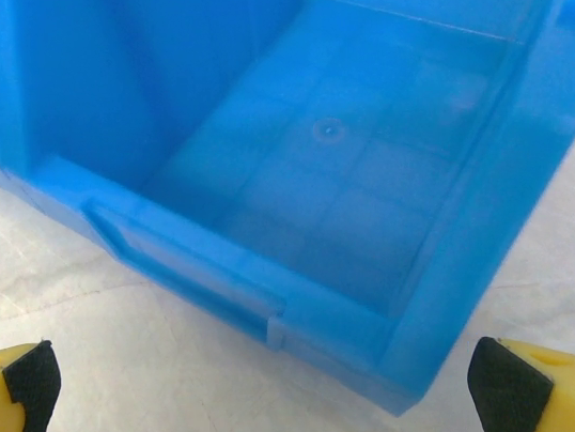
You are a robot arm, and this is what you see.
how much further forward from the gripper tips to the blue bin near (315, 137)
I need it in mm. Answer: 142
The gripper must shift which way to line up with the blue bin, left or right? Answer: right
